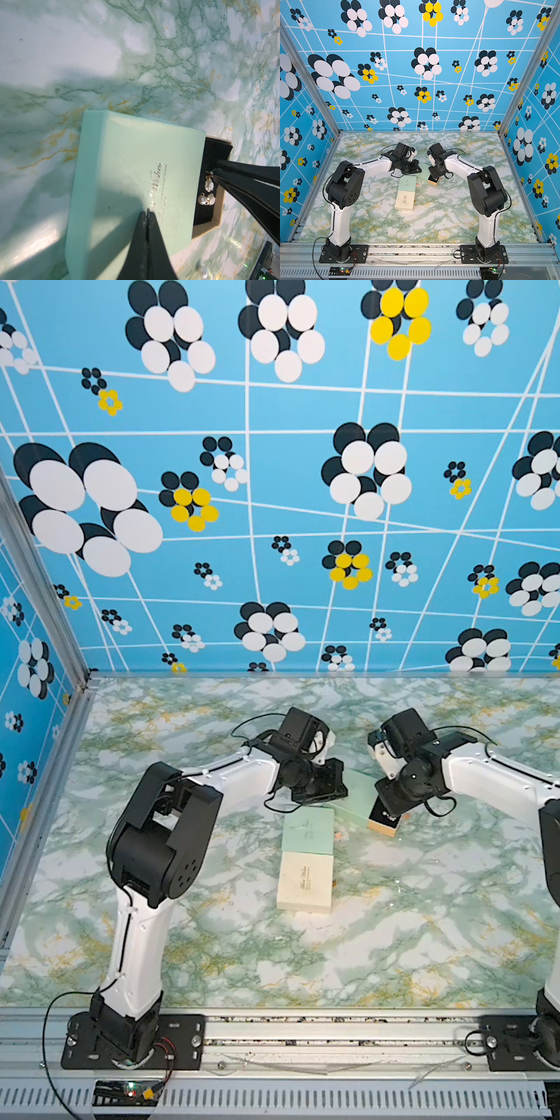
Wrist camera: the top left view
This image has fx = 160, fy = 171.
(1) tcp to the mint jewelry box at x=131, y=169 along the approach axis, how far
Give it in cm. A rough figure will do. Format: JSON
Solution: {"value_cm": 1}
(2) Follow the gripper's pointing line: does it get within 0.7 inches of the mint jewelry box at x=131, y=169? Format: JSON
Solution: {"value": false}
